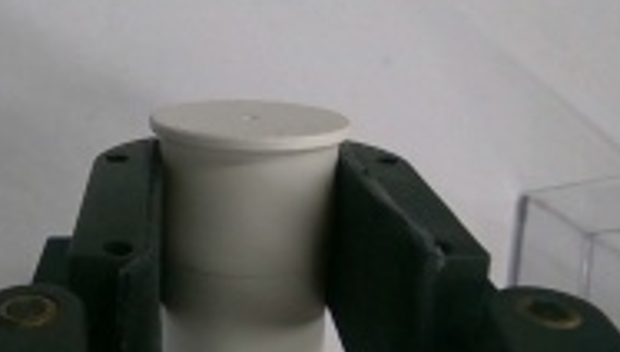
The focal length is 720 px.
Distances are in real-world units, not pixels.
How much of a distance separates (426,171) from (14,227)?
134mm

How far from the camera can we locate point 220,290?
0.320 feet

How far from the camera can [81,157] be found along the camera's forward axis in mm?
156

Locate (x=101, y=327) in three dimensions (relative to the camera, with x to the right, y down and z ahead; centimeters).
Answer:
(-2.2, 1.6, 7.4)

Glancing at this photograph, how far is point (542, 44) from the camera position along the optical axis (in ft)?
0.962

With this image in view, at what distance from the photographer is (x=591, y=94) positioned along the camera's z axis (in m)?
0.312

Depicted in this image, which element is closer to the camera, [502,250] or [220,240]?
[220,240]

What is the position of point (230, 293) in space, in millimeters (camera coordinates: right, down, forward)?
(-11, 16, 97)

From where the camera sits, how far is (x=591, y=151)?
30.5cm

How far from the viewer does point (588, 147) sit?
0.304 metres

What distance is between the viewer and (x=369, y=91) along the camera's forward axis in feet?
0.734

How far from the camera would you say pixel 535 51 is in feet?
0.951

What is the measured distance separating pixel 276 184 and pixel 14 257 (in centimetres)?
7.5

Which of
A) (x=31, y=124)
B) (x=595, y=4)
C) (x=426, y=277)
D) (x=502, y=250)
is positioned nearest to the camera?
(x=426, y=277)

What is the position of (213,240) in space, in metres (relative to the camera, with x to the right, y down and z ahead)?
(-0.013, 0.009, 0.096)

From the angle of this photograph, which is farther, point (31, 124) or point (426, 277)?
point (31, 124)

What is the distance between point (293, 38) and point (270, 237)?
4.70 inches

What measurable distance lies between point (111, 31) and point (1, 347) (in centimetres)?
11.8

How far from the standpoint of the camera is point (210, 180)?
0.310ft

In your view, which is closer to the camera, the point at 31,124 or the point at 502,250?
the point at 31,124

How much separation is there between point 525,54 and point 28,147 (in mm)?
199

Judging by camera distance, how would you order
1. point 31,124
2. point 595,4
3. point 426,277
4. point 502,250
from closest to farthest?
point 426,277 → point 31,124 → point 502,250 → point 595,4

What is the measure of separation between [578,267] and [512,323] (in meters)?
0.220
